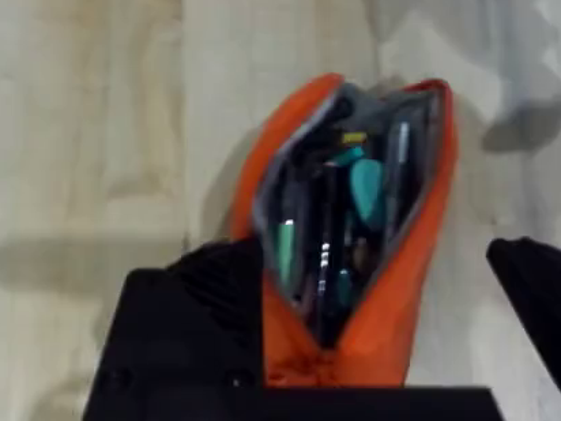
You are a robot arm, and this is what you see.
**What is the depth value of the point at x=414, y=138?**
0.285 metres.

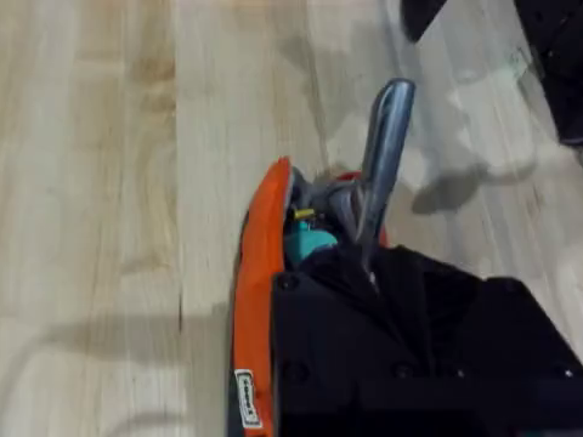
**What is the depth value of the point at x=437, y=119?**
0.446 metres.

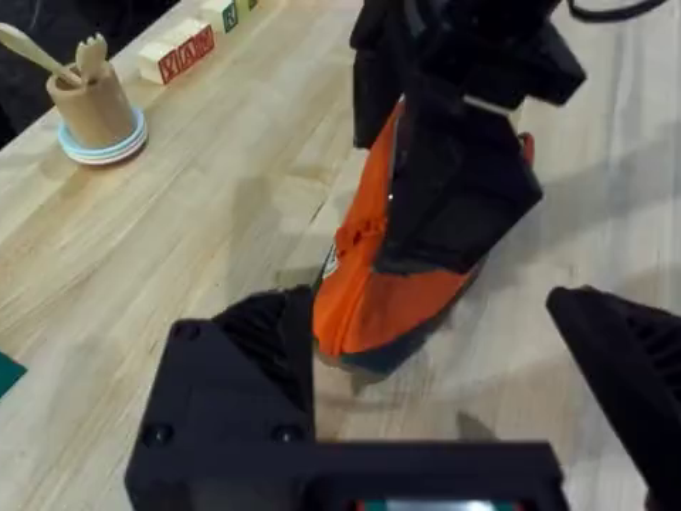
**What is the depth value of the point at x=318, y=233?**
0.434 metres.

